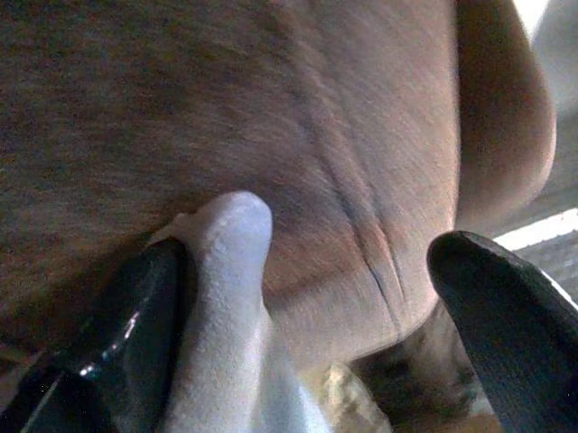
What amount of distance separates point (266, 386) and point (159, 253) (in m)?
0.046

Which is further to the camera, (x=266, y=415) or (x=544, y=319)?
(x=266, y=415)

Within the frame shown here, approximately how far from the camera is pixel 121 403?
61mm

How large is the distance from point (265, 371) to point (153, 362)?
0.035 metres

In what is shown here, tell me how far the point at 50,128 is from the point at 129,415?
0.058 m

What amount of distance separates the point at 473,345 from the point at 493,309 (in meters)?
0.013

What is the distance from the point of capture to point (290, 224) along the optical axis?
0.351 feet

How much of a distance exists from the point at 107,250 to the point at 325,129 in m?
0.061

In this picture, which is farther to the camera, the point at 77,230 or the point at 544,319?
the point at 77,230

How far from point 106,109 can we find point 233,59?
0.094 ft

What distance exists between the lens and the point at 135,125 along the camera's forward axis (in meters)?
0.079

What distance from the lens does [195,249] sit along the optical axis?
83 millimetres

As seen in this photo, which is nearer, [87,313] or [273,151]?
[87,313]

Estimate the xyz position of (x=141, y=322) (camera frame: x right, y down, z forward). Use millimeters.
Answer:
(-27, 19, 66)

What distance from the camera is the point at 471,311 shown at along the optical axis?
0.086m

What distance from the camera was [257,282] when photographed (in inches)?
3.68

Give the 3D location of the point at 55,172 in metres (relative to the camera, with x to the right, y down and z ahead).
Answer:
(-0.051, -0.009, 0.079)

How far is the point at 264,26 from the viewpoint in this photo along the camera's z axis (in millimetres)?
73

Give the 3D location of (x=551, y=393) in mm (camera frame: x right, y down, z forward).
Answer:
(44, 30, 62)

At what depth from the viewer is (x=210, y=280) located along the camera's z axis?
82 millimetres

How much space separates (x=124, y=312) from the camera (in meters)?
0.065
